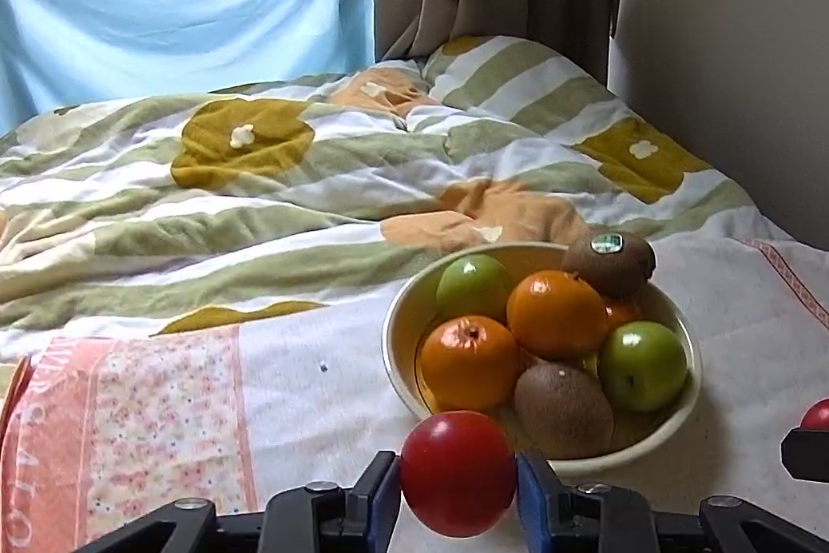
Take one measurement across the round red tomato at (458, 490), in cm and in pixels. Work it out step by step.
Real size ≈ 3.3 cm
Edges: (458, 411), (458, 538)
Apparent size = 538 - 411 = 127 px
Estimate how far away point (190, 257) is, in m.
0.779
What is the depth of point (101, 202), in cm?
84.0
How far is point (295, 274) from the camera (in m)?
0.733
